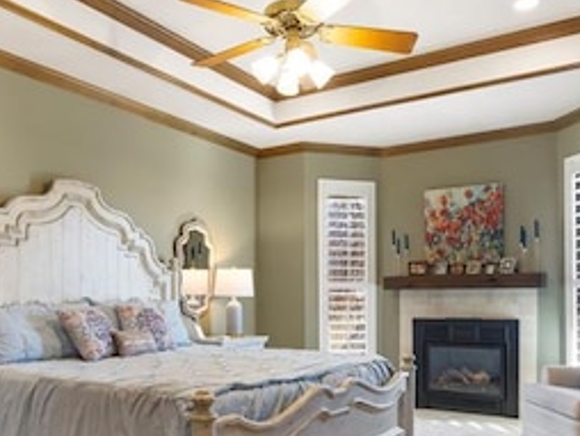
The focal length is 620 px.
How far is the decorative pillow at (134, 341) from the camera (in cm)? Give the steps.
Endpoints: (115, 343), (157, 343)
Physical size: about 28.4 cm
Apparent size = 157 - 115 = 42 px
Depth = focal length * physical size / apparent size = 620 * 28.4 / 42 = 419.2 cm
